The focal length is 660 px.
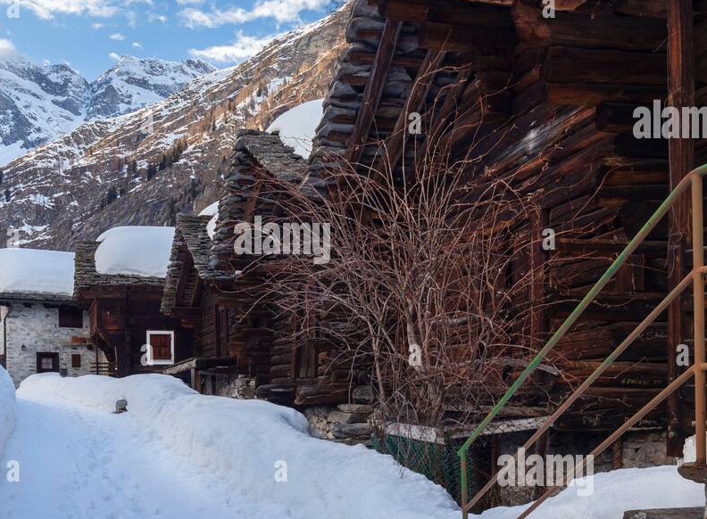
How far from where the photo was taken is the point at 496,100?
7.60 metres

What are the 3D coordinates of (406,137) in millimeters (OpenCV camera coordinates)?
(679, -1609, 8969)

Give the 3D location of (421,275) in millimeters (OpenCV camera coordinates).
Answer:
(652, 157, 6601)

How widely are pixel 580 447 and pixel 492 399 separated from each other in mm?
985

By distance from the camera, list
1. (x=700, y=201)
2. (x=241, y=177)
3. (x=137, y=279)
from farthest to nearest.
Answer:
(x=137, y=279) → (x=241, y=177) → (x=700, y=201)

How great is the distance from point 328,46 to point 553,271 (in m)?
78.4

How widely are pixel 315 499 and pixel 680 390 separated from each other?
129 inches

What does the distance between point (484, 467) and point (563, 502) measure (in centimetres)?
249

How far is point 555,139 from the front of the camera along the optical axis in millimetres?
7124

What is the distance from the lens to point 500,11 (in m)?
7.08

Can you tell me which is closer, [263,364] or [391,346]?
[391,346]

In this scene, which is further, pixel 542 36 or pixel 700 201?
pixel 542 36

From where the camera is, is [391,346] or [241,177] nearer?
[391,346]

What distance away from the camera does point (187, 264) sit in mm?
18996

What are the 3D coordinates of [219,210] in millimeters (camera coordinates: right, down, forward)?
(-2691, -987, 13036)

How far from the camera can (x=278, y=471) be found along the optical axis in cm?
722

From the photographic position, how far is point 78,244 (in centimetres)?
2740

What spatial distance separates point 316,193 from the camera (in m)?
7.30

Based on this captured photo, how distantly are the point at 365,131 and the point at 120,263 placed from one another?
1970cm

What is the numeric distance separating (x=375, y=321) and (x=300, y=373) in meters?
5.94

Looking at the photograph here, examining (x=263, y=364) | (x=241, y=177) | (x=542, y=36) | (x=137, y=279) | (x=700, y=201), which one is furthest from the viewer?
(x=137, y=279)

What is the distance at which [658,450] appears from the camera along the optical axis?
6313 millimetres

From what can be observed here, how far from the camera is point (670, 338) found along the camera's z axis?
480 centimetres
